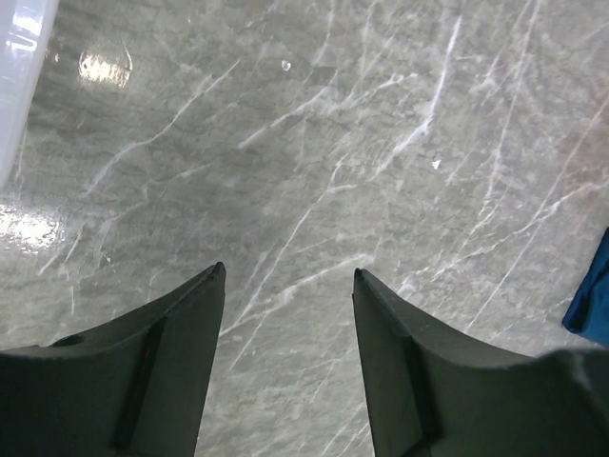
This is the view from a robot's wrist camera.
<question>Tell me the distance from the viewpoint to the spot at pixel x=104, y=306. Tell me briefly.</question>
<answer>The depth is 10 inches.</answer>
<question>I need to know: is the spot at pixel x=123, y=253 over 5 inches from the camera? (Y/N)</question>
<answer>Y.</answer>
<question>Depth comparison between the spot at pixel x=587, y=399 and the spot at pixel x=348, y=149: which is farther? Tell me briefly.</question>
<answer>The farther one is the spot at pixel x=348, y=149.</answer>
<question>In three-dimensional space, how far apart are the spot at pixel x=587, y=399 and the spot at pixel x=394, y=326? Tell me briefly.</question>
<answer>They're about 2 inches apart.</answer>
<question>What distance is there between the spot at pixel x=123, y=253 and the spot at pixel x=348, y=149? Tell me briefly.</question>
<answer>Around 7 inches.</answer>
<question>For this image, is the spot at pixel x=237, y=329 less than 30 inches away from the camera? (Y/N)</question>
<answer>Y.</answer>
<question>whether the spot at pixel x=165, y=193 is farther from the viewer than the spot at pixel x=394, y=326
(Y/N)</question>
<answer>Y.</answer>
